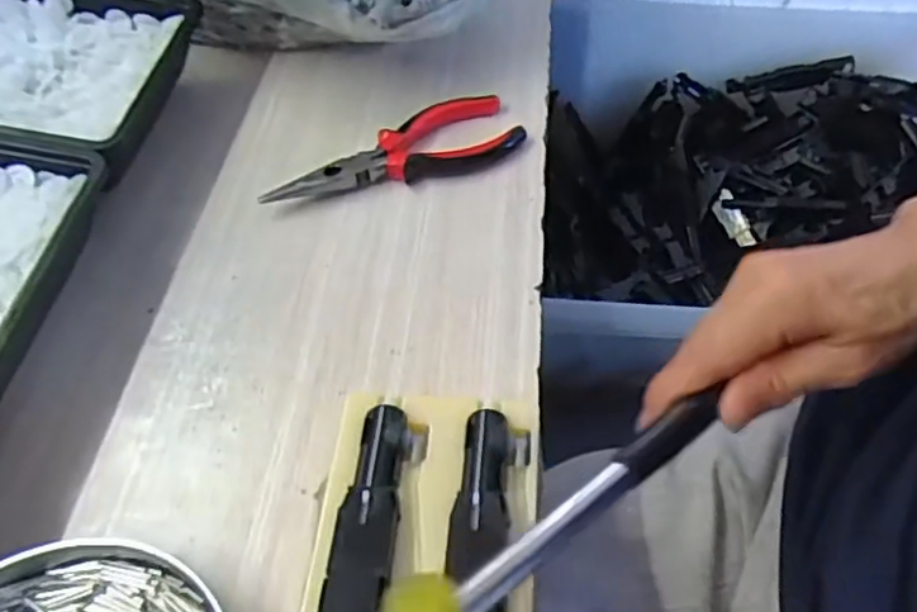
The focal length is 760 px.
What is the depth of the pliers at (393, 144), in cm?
46.1
